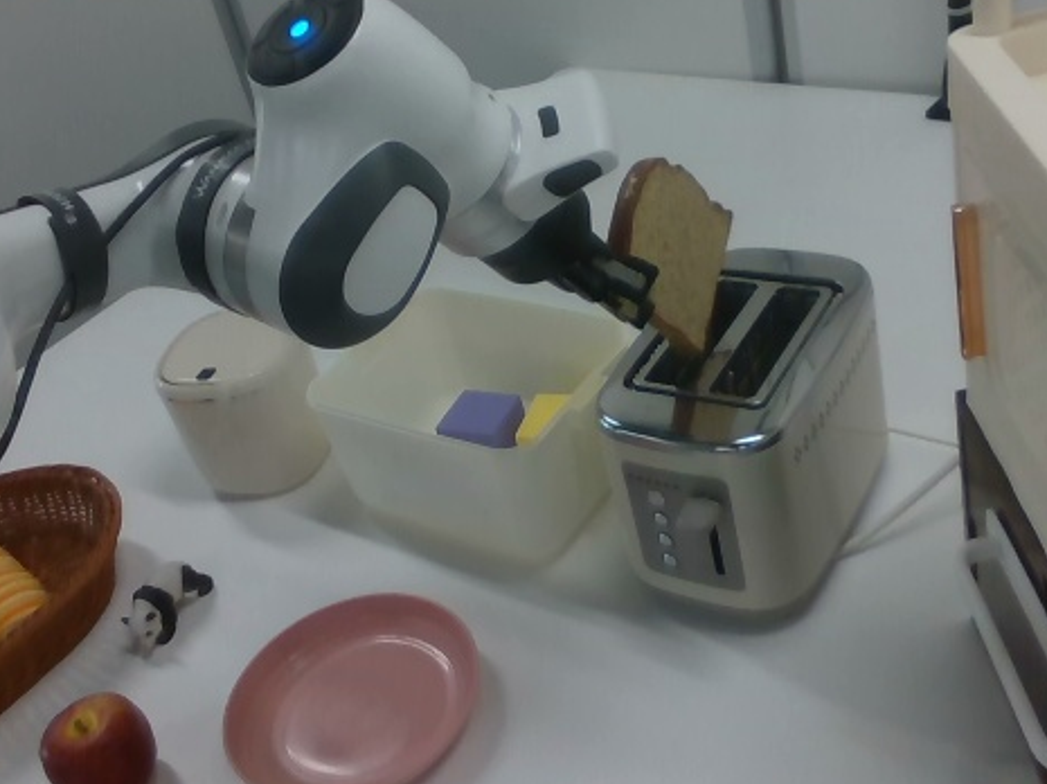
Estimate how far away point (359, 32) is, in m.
0.670
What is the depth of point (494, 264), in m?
0.834
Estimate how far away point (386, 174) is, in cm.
68.9
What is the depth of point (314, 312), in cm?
69.0
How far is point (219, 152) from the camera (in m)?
0.743
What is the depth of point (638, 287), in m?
0.849
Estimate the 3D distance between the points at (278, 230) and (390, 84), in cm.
9.2
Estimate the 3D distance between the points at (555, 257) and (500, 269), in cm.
3.5
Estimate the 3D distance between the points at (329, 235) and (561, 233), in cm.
18.5
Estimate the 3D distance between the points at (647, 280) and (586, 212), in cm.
5.8
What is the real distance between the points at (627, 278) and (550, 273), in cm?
5.0
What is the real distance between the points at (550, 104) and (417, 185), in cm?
12.0
